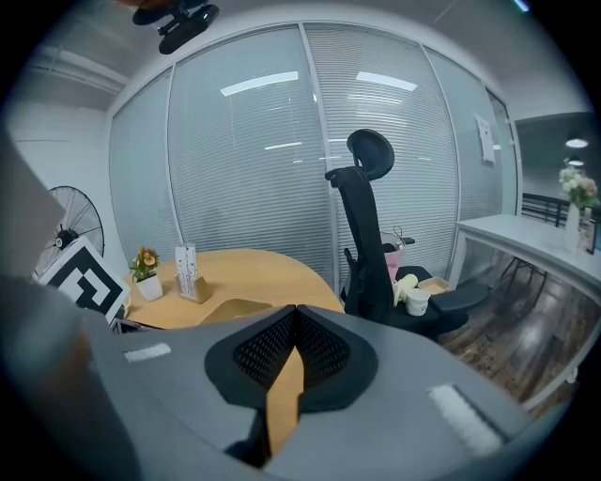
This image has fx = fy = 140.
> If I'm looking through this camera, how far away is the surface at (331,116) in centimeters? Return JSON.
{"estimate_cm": 62.6}
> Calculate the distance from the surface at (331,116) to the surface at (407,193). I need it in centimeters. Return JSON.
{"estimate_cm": 63.2}
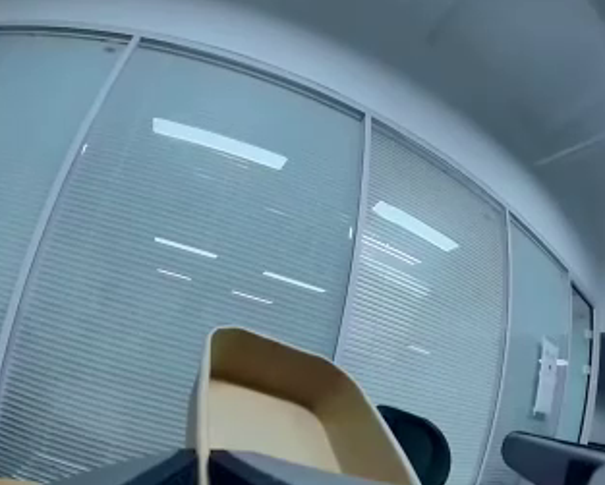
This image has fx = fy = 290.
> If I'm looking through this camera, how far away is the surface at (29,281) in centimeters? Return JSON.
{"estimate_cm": 60.7}
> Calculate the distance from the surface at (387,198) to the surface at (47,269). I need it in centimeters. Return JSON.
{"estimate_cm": 128.4}
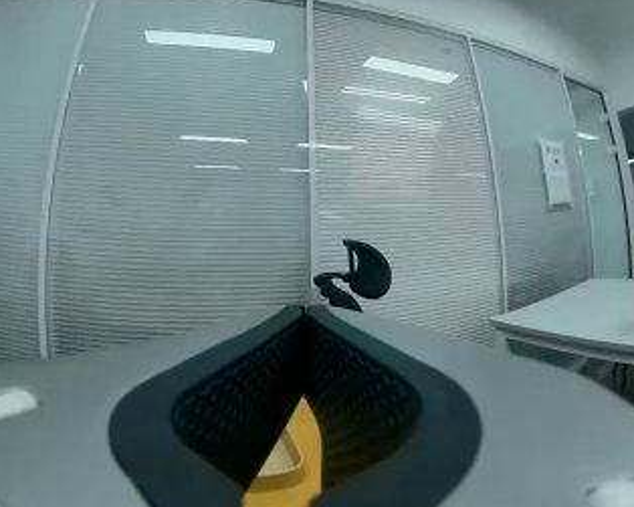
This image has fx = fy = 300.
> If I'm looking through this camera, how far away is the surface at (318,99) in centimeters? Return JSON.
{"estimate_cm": 120.4}
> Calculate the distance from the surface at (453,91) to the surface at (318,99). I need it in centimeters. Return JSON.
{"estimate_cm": 79.5}
